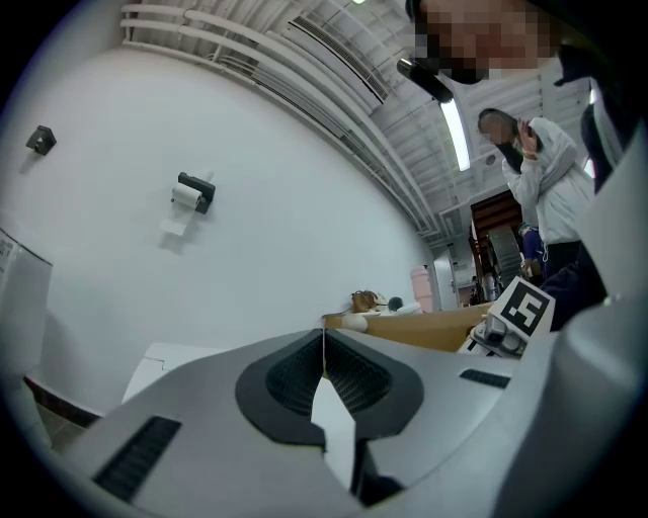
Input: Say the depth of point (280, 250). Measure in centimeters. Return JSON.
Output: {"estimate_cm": 79.4}
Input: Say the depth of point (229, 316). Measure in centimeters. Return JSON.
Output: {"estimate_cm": 53.4}
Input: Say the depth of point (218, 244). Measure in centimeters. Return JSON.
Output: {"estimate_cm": 58.2}
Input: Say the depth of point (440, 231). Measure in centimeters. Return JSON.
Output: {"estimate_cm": 358.7}
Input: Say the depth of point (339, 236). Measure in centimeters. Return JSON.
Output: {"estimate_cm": 119.4}
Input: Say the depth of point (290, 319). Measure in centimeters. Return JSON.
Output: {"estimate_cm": 71.1}
